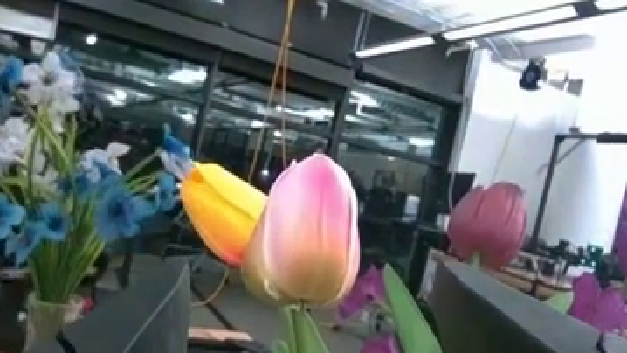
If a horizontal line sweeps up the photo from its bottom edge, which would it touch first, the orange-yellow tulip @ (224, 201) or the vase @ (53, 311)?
the vase
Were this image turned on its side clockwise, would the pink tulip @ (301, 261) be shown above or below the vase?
below
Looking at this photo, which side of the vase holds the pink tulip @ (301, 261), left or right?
right
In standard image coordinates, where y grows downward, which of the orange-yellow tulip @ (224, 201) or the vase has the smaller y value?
the orange-yellow tulip
